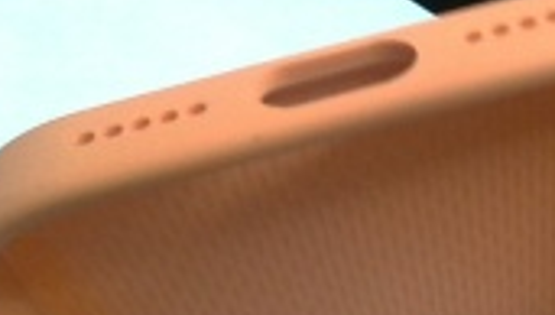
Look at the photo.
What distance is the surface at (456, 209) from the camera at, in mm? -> About 75mm
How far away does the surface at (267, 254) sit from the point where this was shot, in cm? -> About 8cm
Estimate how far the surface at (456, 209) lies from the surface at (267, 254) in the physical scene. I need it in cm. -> About 2cm
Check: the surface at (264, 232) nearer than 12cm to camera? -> Yes
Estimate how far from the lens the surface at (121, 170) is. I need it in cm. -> About 6cm
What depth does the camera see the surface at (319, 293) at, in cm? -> About 8cm
